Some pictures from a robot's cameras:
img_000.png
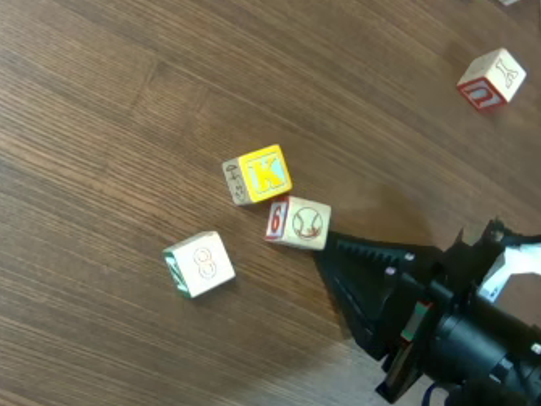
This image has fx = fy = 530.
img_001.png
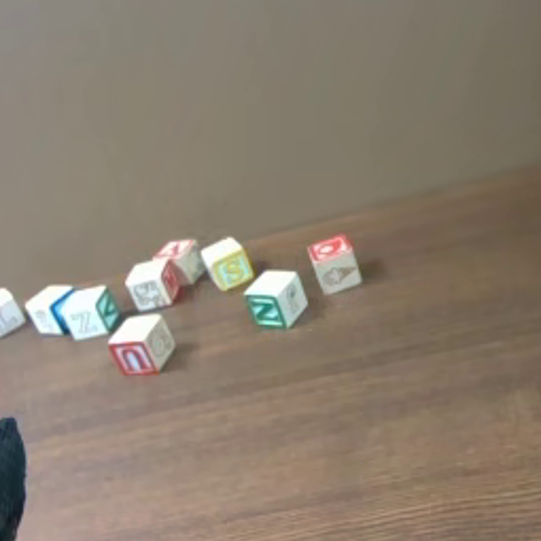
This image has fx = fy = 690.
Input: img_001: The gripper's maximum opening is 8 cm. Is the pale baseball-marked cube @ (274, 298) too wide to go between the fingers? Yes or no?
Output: no
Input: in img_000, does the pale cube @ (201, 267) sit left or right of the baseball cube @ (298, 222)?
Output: left
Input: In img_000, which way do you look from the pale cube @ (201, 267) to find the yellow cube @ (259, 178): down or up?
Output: up
